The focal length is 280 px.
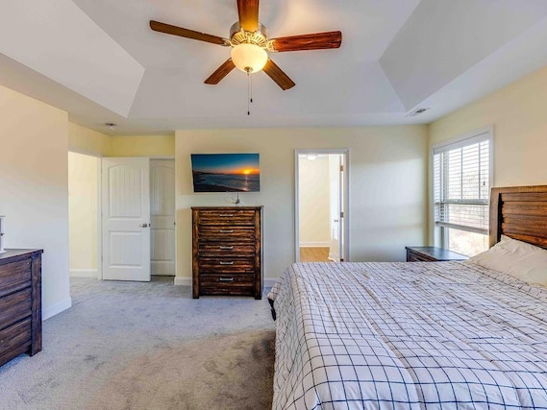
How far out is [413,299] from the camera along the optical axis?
1.74 meters

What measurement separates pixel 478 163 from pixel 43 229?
501 centimetres

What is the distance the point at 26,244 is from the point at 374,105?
167 inches

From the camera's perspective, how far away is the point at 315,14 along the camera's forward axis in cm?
225

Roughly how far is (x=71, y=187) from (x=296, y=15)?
4.70 m

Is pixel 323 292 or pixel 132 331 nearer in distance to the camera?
pixel 323 292

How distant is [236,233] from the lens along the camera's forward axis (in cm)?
373

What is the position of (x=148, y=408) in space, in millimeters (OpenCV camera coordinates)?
(-810, 1317, 1760)

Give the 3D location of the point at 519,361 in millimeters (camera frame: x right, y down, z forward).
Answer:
(922, 588, 1055)

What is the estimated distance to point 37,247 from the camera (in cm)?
298

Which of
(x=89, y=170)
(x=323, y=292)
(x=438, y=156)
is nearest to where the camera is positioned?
(x=323, y=292)

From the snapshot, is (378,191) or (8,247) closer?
(8,247)

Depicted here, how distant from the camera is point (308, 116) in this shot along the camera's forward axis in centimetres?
365

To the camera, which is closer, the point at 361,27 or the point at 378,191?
the point at 361,27

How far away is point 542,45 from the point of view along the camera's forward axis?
79.8 inches

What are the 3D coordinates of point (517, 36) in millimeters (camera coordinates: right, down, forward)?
(1648, -1144, 1900)

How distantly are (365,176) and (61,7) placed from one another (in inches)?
153

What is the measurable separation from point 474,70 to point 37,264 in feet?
13.6

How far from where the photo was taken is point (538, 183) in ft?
8.03

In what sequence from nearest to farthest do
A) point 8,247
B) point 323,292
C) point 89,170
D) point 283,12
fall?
point 323,292
point 283,12
point 8,247
point 89,170

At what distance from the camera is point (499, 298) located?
1.77 m

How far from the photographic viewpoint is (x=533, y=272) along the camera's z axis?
2088mm

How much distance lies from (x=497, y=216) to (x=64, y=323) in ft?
15.4
